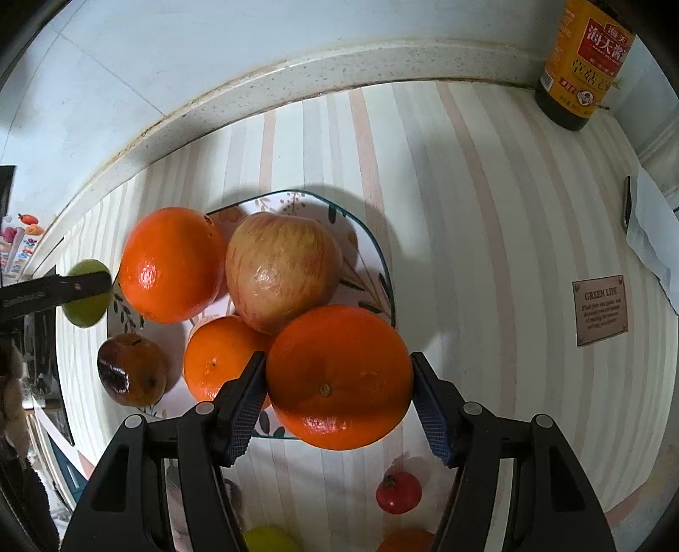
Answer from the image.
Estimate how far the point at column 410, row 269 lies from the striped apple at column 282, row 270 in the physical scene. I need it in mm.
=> 89 mm
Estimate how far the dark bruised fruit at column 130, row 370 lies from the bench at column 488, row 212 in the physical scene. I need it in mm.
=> 282 mm
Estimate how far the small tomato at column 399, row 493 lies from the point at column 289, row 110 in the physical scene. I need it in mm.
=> 322 mm
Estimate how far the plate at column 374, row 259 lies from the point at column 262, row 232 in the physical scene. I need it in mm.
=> 63 mm
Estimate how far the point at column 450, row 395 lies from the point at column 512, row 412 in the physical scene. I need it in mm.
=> 113 mm
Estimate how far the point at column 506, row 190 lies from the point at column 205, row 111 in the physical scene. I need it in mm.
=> 286 mm
